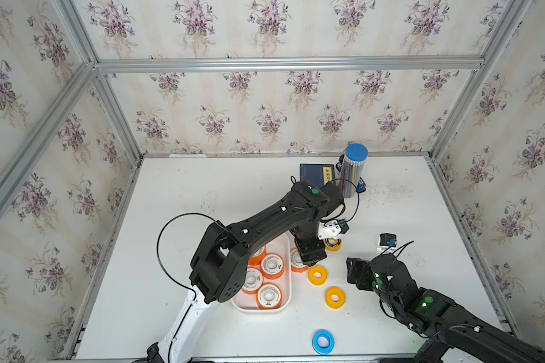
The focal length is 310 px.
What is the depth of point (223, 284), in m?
0.541
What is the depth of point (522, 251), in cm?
87.9
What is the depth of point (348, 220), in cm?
80.8
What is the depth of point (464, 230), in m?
1.064
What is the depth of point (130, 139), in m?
1.179
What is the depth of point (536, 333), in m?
0.813
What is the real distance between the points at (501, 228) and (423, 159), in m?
0.383
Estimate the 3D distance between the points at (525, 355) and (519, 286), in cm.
51.1
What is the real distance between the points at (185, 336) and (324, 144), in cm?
86.9
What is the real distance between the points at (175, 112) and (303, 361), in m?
0.894
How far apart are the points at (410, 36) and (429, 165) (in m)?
0.516
